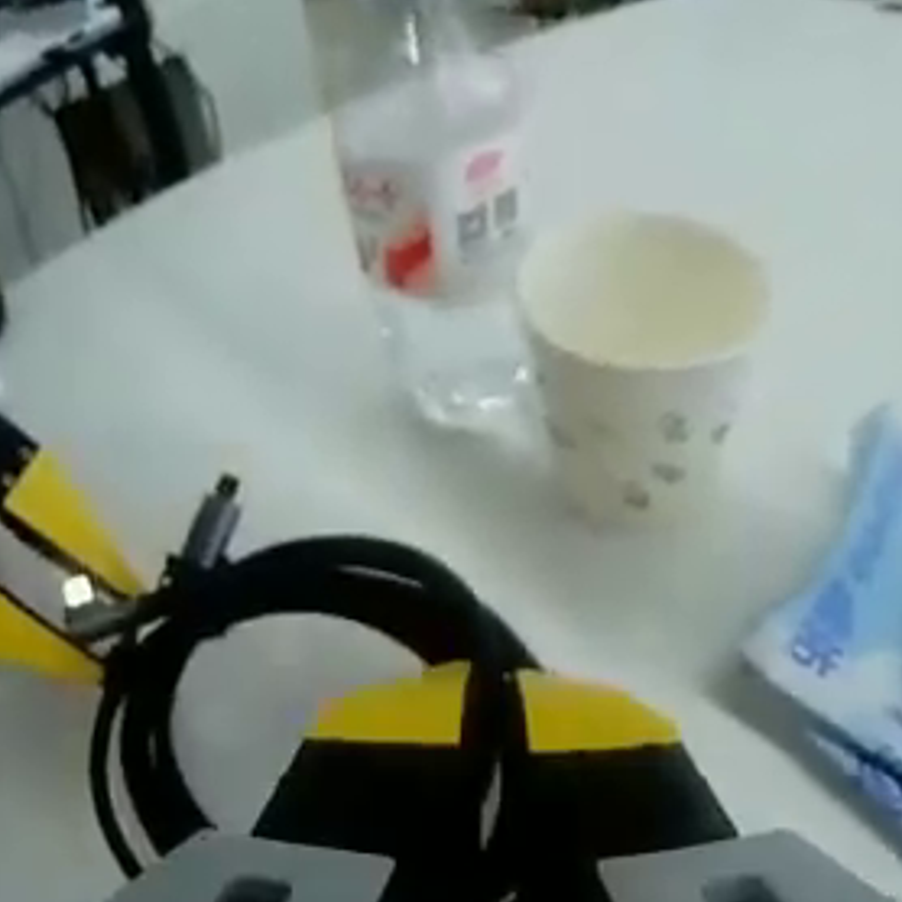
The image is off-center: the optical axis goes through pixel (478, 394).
**Question:** pos of the bottle relative to cam, x right, y down, z forward, in centimeters
**Answer:** -1.7, -6.5, 18.6

**Question:** quick one: x, y, z of the paper cup from the camera in centimeters? axes x right, y down, z forward.
**Answer:** 4.2, -1.8, 18.1

